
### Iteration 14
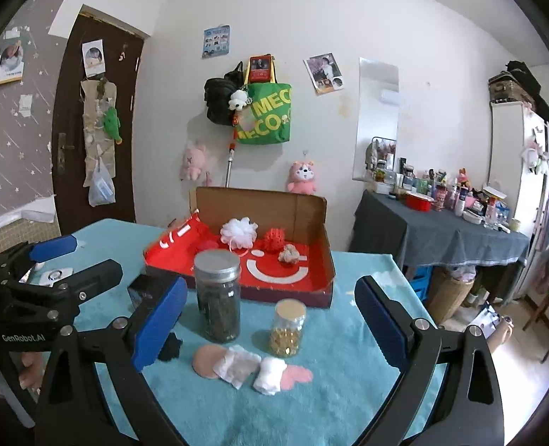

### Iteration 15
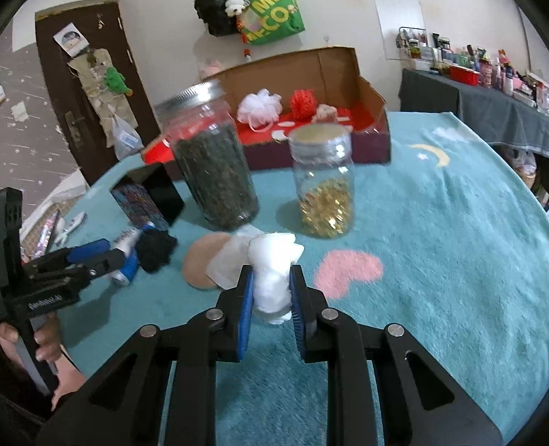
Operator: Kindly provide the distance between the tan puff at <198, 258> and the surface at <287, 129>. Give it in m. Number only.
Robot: 0.286
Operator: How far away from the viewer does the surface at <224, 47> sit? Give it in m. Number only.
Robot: 1.006
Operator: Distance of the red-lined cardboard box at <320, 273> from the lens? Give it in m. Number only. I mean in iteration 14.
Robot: 0.430
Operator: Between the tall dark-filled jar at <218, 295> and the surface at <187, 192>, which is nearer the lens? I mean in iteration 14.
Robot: tall dark-filled jar at <218, 295>
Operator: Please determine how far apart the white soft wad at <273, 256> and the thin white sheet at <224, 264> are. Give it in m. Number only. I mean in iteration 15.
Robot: 0.051
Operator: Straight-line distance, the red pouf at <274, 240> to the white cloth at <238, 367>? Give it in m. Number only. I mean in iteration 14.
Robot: 0.325
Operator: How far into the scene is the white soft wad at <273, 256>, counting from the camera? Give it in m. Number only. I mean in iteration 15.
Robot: 0.112
